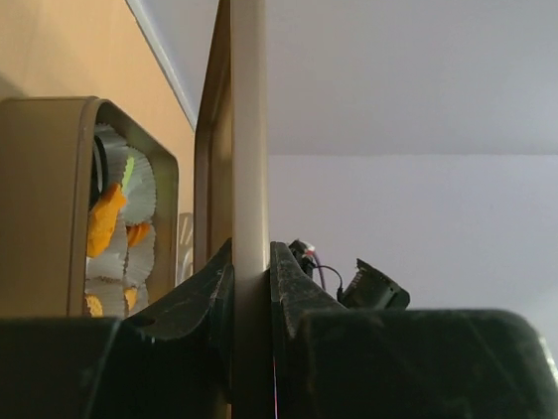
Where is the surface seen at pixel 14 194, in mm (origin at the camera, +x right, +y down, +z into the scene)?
(-147, -9, 211)

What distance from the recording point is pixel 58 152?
21.4 cm

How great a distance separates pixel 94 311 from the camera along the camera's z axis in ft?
0.949

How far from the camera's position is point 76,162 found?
21.4 cm

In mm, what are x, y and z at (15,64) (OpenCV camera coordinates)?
(-166, -92, 238)

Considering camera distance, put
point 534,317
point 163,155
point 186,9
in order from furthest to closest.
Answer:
point 534,317
point 186,9
point 163,155

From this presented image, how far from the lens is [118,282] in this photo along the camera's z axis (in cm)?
32.9

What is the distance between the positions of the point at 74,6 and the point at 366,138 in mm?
610

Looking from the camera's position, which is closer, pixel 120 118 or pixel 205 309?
pixel 205 309

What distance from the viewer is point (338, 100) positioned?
2.204 feet

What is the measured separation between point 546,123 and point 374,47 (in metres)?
0.421

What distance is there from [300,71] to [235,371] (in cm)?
55.9

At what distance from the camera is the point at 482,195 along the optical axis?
84.9cm

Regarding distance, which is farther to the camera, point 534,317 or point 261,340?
point 534,317

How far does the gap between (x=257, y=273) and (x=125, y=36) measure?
1.304 ft

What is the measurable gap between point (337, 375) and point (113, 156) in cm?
32.1

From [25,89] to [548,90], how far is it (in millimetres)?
712

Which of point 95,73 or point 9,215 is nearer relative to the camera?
point 9,215

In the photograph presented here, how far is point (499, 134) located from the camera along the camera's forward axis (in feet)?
2.546

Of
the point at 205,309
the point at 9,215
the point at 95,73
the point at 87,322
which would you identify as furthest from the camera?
the point at 95,73

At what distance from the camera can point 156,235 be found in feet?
1.290

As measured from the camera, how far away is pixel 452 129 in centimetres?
76.1

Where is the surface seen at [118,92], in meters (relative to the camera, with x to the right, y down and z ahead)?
(-0.164, -0.119, 0.391)
